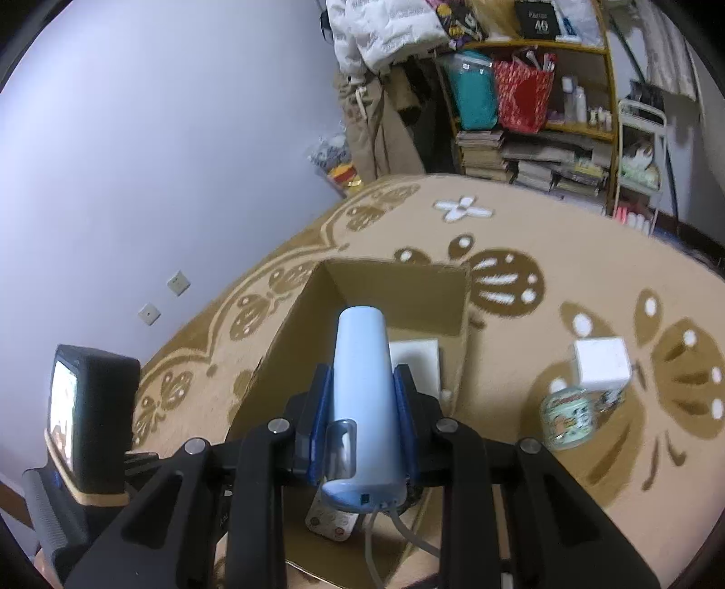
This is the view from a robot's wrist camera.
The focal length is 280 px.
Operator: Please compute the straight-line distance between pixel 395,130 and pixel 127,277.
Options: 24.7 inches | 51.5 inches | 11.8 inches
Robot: 51.5 inches
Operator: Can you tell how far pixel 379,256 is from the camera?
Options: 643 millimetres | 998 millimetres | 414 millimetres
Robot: 414 millimetres
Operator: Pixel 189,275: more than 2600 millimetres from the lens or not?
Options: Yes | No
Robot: No
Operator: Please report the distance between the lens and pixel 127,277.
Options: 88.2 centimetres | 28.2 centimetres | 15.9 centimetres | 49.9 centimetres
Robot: 88.2 centimetres
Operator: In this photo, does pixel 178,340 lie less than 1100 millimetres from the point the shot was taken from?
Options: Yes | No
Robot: Yes
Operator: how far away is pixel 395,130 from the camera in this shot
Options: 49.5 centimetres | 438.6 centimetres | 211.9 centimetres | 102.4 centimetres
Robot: 102.4 centimetres
